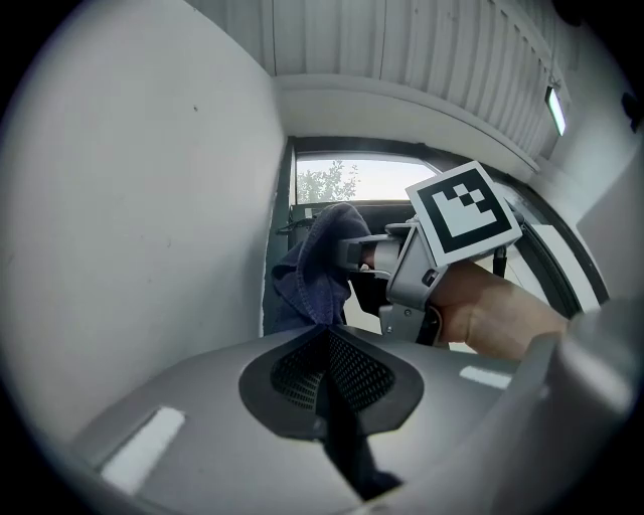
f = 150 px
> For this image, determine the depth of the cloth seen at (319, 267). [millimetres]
I'd estimate 153 mm.
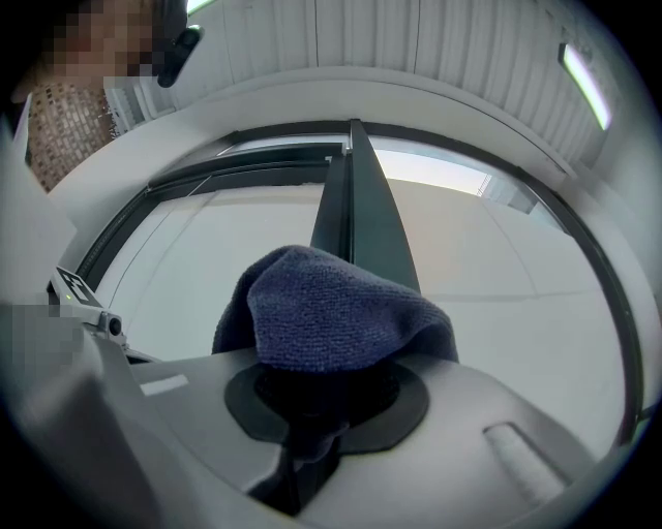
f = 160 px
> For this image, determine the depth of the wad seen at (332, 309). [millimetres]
I'd estimate 66 mm.
